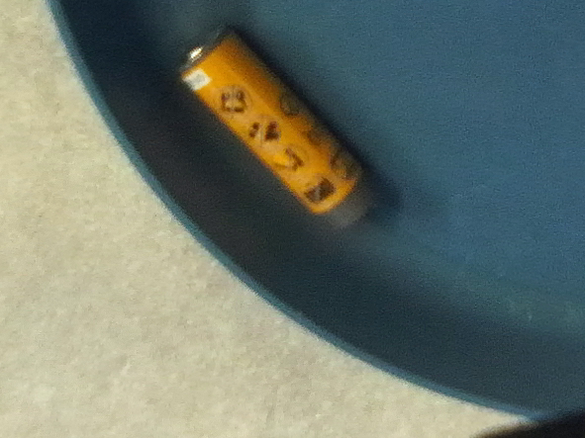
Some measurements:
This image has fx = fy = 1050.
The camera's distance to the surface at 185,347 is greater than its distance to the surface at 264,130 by 5.0 cm.
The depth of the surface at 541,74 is 21.4 cm.
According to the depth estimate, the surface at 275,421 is 27.0 cm from the camera.
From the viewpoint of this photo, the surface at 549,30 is 20.9 cm away.
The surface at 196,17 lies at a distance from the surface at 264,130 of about 2.7 cm.
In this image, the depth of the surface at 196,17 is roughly 21.1 cm.
